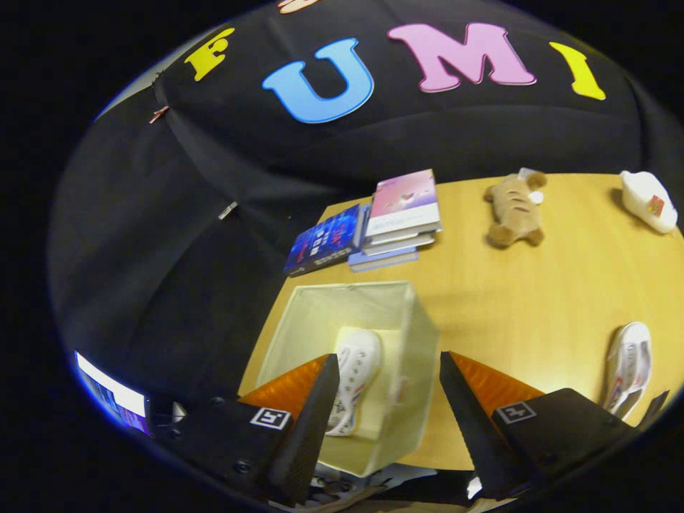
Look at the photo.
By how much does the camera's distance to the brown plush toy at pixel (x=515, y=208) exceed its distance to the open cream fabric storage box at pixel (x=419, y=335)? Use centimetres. Around 10.9 cm.
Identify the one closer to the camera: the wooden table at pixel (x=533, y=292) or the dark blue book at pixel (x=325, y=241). The wooden table.
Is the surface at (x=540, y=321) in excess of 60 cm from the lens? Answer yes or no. No.
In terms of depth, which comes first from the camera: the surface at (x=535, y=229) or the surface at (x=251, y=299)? The surface at (x=535, y=229).
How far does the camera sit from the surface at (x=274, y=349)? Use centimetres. Around 30.6 cm.
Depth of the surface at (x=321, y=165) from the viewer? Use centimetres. Around 75.6 cm.
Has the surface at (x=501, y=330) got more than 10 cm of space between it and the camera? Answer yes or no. Yes.
